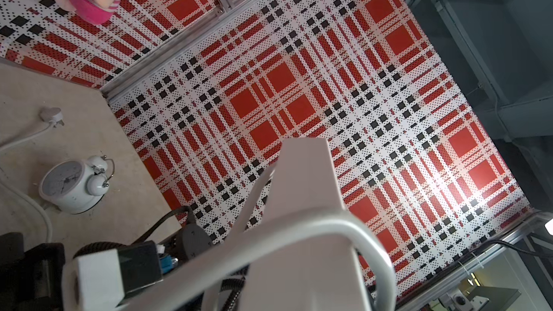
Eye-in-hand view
**Question:** With x increasing rightward, is the step dx from the plug to the image centre positive?
a) yes
b) no
**Answer:** a

**Question:** If this image were a map with north pointing down, which of the white alarm clock or the plug would lie further north?
a) the white alarm clock
b) the plug
**Answer:** a

